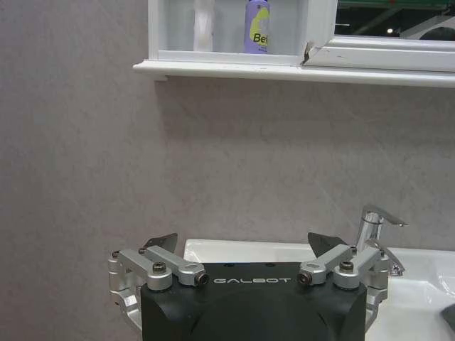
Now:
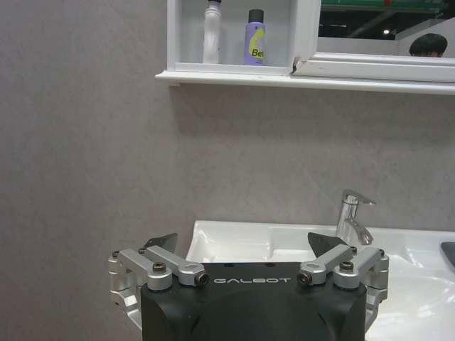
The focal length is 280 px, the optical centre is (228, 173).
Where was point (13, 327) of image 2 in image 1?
out of view
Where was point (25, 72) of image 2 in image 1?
out of view
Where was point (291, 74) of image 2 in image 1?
[302, 64]
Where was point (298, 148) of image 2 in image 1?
[308, 155]
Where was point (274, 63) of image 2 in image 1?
[280, 53]
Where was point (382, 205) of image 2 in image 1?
[407, 222]
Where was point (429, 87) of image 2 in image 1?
out of view
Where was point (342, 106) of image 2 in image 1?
[361, 105]
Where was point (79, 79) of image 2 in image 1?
[48, 72]
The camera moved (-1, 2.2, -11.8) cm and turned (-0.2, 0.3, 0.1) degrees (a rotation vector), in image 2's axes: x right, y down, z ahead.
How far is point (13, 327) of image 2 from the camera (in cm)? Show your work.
In image 1: out of view, so can't triangulate
Depth by eye ≈ 88.3 cm
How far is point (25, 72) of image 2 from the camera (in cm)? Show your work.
In image 1: out of view, so can't triangulate
Depth by eye ≈ 71.7 cm
